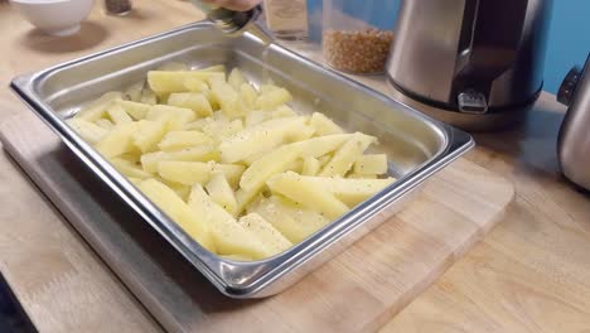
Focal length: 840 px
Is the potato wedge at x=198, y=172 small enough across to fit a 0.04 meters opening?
yes

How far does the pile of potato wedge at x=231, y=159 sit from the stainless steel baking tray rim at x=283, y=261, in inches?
6.4 inches

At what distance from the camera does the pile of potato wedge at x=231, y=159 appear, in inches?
28.9 inches

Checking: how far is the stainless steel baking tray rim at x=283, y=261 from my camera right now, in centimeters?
59.5 centimeters

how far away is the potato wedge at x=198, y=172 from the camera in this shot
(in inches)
28.2 inches

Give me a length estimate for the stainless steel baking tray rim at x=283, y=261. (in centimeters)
29.4 centimeters

